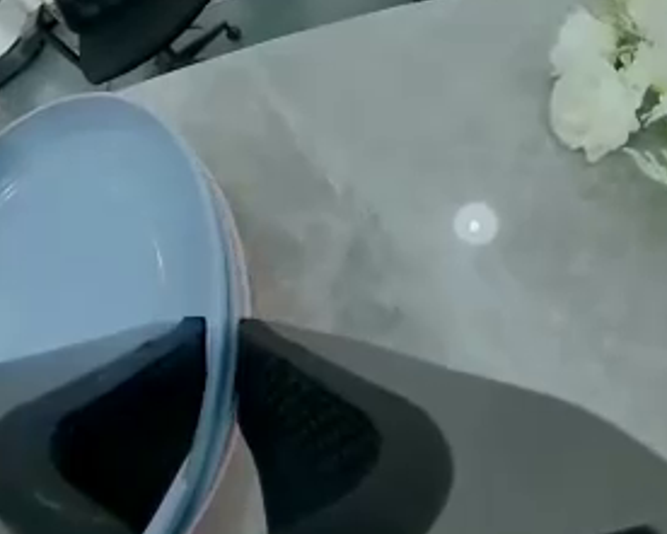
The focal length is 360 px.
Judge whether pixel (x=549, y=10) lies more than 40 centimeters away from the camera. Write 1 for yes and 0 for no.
0
